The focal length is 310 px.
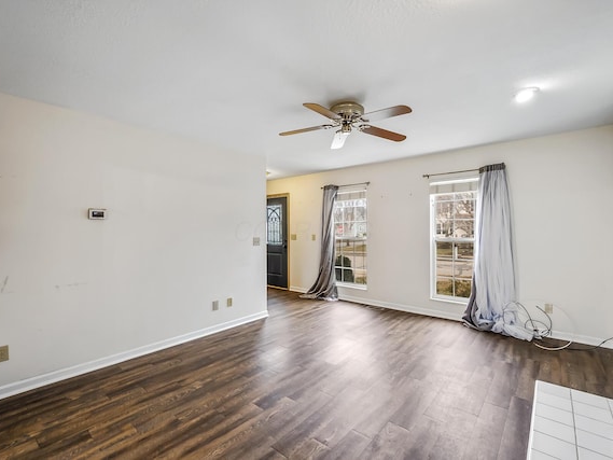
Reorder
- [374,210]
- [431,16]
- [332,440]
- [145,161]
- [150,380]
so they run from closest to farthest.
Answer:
[431,16] → [332,440] → [150,380] → [145,161] → [374,210]

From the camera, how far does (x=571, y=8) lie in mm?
1575

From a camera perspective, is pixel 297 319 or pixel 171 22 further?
pixel 297 319

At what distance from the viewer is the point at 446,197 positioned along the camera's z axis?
4687mm

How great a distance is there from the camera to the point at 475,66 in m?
2.11

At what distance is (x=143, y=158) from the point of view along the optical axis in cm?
331

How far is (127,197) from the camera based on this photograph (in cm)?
318

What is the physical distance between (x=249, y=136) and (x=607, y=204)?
4.09 metres

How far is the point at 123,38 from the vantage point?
1772 mm

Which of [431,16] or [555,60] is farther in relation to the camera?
[555,60]

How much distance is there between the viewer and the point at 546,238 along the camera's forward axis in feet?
12.3

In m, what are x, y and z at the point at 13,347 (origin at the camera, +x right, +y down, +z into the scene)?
(-2.40, 0.96, 2.48)

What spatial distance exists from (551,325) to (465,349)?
4.08ft

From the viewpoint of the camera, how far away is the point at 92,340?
292cm

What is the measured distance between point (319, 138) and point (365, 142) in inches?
26.1

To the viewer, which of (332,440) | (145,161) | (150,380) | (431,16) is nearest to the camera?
(431,16)

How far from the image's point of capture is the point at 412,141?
392cm

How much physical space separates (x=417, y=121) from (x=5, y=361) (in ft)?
13.9

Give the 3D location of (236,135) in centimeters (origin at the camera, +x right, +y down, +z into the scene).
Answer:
(-82, -111, 360)

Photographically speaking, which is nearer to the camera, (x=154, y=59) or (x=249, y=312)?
(x=154, y=59)

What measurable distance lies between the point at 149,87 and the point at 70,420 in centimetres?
250

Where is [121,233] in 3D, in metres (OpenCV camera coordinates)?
(-1.91, 0.03, 3.14)

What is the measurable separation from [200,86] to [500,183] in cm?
373
